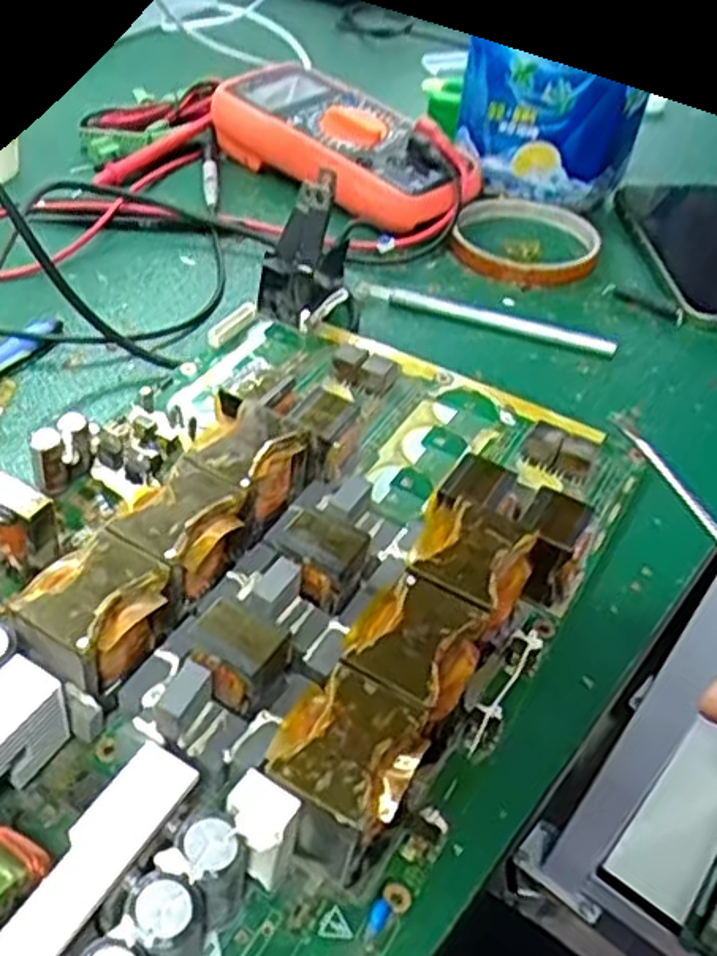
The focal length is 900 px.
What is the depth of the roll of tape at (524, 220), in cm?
50.8
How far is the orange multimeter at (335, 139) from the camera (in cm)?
54.9
